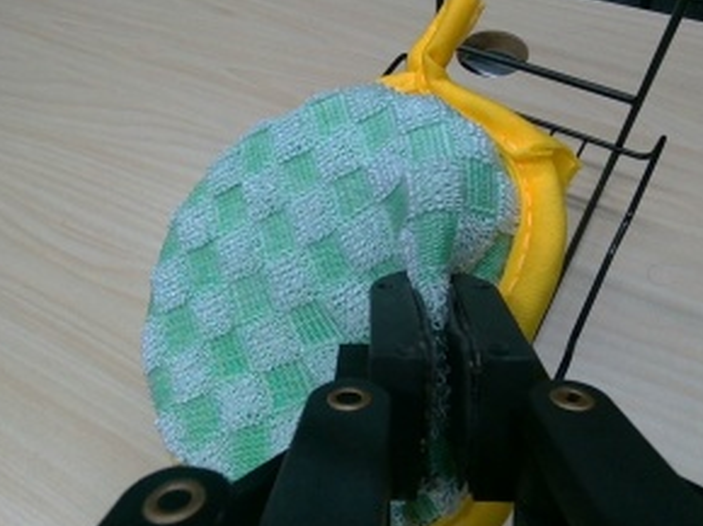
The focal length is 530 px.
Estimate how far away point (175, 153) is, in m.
0.346
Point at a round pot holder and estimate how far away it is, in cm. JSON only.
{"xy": [403, 180], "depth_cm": 11.6}
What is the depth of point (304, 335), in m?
0.122
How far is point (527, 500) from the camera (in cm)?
7.3
